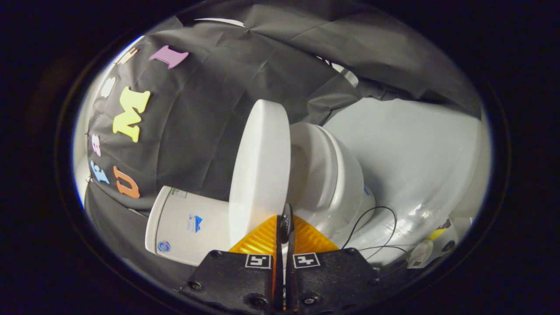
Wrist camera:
The vector from point 383,85 to the tank at pixel 188,226 has a length of 105.6 centimeters.
The range from the camera to the tank at pixel 188,226 is 34.9 centimeters.
Seen from the camera, point 242,112 lies further off than point 223,95 by about 10.9 centimeters.
The distance between the lens and point 213,204 is 49.6 centimeters.
